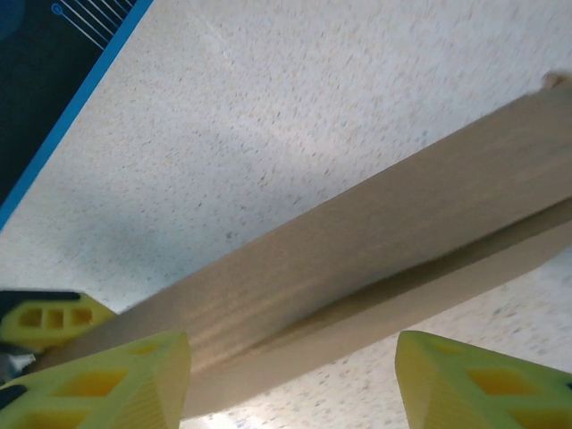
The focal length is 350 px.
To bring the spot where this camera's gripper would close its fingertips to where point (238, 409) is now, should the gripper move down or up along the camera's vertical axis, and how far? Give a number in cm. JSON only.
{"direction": "down", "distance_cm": 13.2}

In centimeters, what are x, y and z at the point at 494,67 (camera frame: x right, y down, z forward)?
(19.0, -13.8, 31.7)

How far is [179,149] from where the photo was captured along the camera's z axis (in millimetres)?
470

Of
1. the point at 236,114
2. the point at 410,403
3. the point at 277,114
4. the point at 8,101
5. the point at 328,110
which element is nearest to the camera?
the point at 410,403

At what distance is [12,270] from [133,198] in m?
0.253

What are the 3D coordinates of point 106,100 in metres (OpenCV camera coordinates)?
(-0.315, -0.205, 0.605)

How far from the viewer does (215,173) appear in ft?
1.384

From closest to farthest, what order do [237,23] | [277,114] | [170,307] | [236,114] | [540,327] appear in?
[170,307] < [540,327] < [277,114] < [236,114] < [237,23]

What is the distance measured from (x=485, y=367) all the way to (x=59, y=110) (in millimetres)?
815

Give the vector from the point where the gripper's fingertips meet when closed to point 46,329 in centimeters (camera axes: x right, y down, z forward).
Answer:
(-12.8, 2.4, 8.9)

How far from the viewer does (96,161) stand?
0.548m

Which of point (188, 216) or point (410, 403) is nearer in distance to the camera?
point (410, 403)

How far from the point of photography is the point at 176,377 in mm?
85

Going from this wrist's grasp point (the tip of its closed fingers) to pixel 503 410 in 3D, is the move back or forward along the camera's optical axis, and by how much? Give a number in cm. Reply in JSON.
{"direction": "back", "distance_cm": 3.6}

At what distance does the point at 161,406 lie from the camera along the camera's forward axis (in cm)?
7.6

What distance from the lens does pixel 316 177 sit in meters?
0.358

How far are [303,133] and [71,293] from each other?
0.273 metres

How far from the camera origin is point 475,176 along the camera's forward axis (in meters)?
0.128

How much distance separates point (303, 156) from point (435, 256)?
0.267 m

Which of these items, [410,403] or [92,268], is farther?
[92,268]

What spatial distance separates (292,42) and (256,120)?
0.119 metres

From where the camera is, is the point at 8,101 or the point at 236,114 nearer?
the point at 236,114

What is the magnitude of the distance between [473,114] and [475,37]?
0.090 metres

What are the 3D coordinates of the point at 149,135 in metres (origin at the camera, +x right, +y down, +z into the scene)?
(-0.202, -0.121, 0.512)

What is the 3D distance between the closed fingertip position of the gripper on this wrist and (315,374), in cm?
21.7

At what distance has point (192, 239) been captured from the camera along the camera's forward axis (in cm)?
39.9

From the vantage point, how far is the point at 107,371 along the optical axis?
0.233 ft
